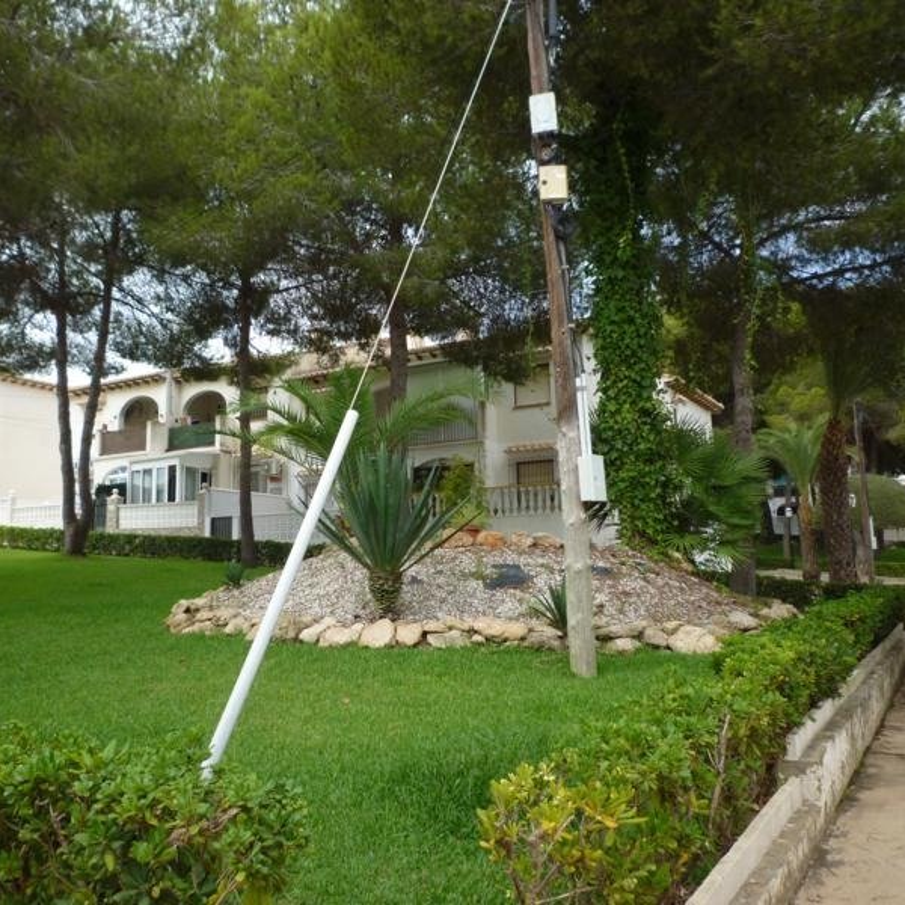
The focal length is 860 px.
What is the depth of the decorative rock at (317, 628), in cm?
885.9
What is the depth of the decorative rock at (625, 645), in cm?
815.2
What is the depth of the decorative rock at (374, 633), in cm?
853.9
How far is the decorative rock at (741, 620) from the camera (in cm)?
895.7
